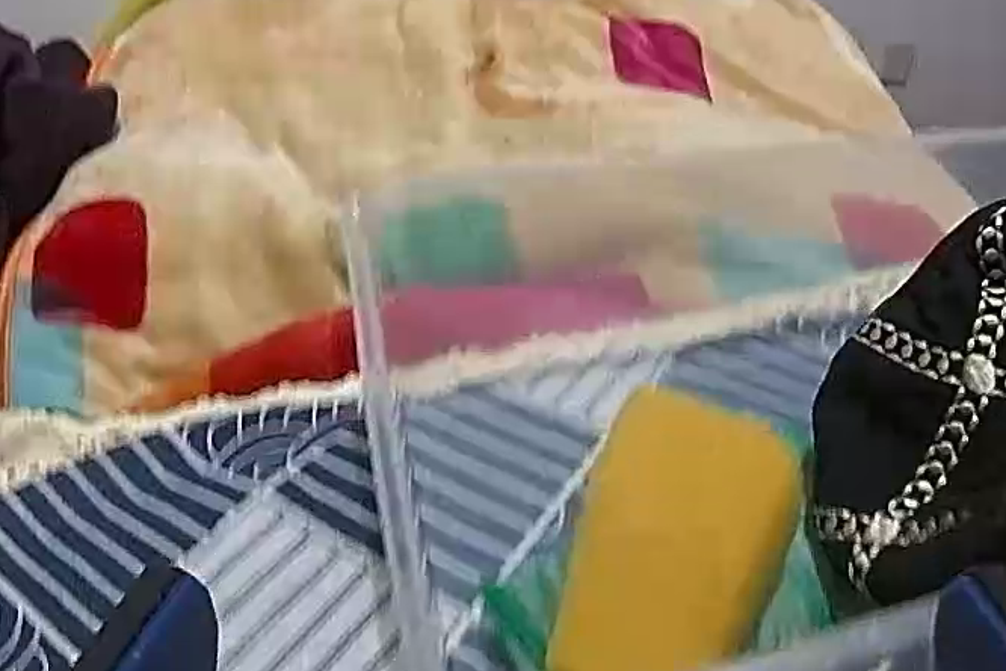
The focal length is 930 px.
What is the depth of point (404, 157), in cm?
62.6
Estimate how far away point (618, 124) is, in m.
0.658
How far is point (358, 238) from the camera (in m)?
0.231
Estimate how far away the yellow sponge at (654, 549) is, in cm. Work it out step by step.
Physical size: about 3.9 cm
Edge pixels: (576, 531), (775, 578)
Size in pixels = sqrt((775 - 576)^2 + (578 - 531)^2) = 204 px
Depth = focal length * physical size / size in pixels = 930 * 3.9 / 204 = 17.8 cm
